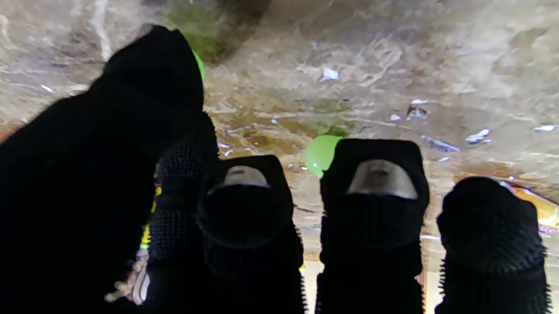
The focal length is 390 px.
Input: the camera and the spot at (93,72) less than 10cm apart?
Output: No.
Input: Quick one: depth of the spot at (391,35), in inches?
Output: 3.9in.
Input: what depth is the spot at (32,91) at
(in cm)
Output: 17.5cm.
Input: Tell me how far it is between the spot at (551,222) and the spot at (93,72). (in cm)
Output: 21.3cm.
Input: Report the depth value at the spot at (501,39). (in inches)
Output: 3.7in.
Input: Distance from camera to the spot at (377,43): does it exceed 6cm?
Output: Yes.
